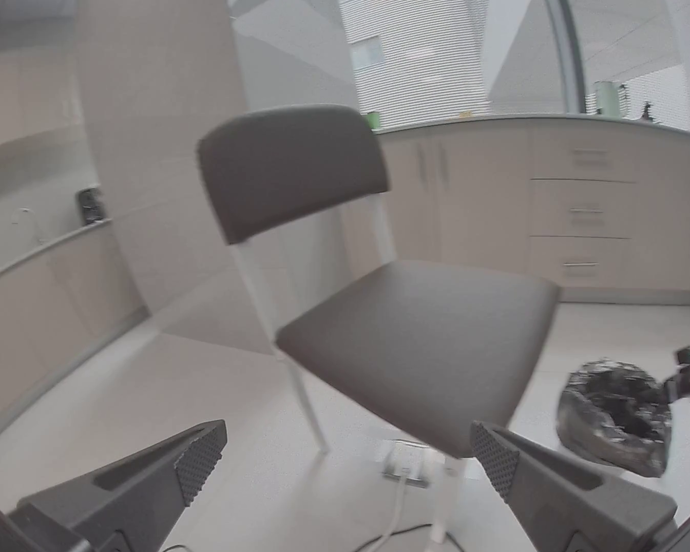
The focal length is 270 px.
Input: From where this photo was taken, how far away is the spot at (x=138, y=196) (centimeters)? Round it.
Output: 76 cm from the camera.
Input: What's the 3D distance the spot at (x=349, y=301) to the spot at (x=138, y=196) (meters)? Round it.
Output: Looks like 0.84 m.
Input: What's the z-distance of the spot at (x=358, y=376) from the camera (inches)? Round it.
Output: Approximately 11 in.
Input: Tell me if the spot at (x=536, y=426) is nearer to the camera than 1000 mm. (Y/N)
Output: Y.
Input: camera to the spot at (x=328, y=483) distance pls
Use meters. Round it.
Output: 0.53 m.
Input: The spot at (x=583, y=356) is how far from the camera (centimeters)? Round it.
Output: About 78 cm from the camera.
